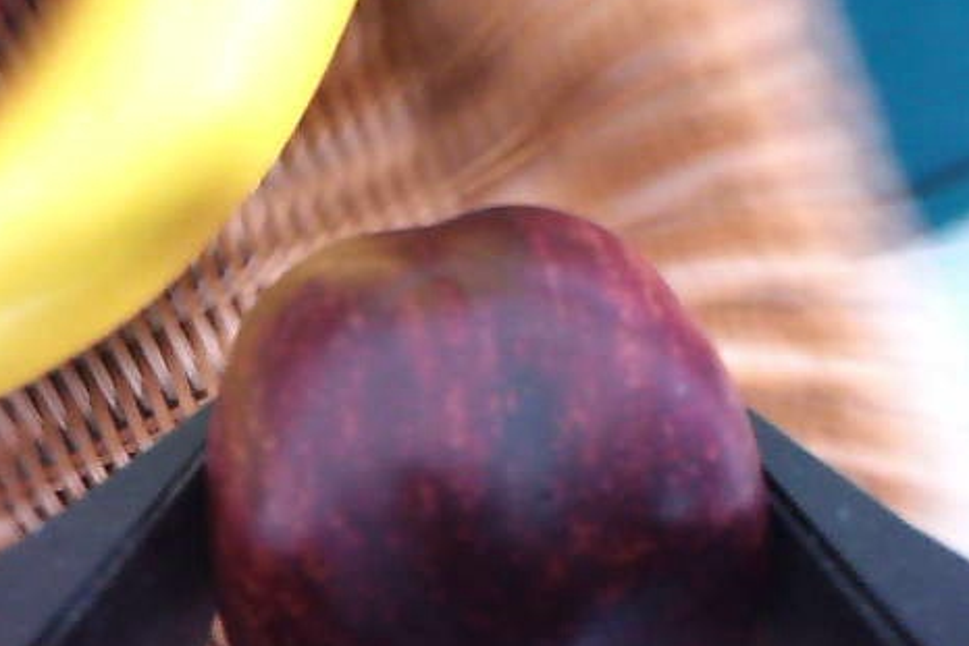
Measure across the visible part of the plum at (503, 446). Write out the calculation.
Physical size ~ 5.4 cm
Edges: (208, 446), (755, 446)
Apparent size = 755 - 208 = 547 px
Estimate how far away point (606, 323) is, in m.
0.093
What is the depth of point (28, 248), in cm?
15.5
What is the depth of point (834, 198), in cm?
16.4
